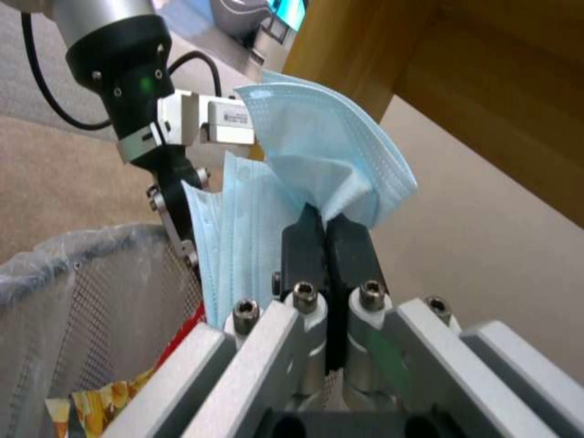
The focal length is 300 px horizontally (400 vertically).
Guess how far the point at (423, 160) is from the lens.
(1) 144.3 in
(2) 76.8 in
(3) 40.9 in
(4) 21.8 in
3
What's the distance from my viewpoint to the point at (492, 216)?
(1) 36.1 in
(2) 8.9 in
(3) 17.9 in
1
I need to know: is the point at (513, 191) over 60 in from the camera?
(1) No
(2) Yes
1
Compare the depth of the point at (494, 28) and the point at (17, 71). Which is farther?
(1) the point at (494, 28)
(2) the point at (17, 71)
2
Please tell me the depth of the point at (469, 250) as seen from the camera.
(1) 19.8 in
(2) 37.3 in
2
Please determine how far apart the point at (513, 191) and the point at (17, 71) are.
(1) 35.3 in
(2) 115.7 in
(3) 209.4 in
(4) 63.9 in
4
